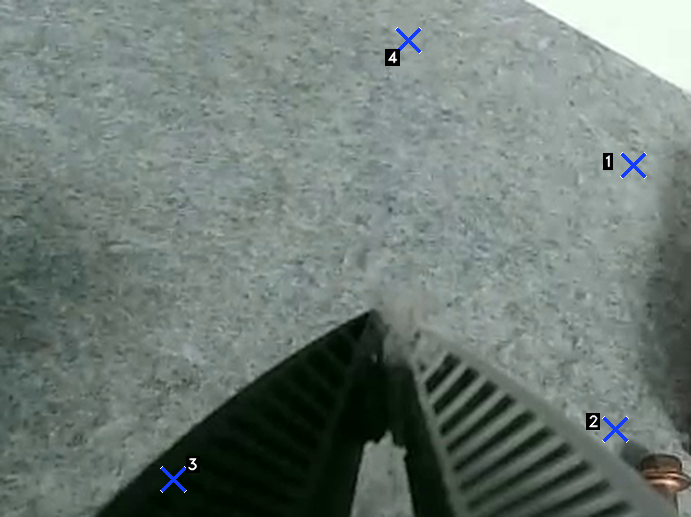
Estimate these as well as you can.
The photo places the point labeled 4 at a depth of 0.406 meters.
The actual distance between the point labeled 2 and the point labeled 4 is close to 0.213 meters.
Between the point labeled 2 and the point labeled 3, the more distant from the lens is the point labeled 2.
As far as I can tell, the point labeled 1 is 0.399 meters from the camera.
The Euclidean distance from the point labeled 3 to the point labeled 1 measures 0.351 meters.
